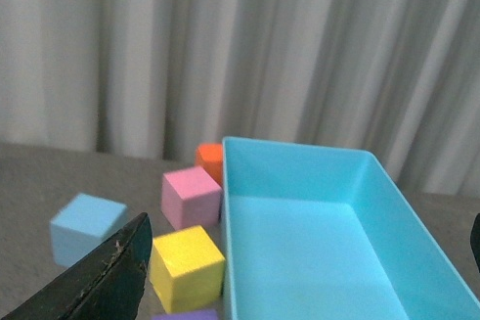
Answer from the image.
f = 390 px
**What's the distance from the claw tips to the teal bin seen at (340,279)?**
436mm

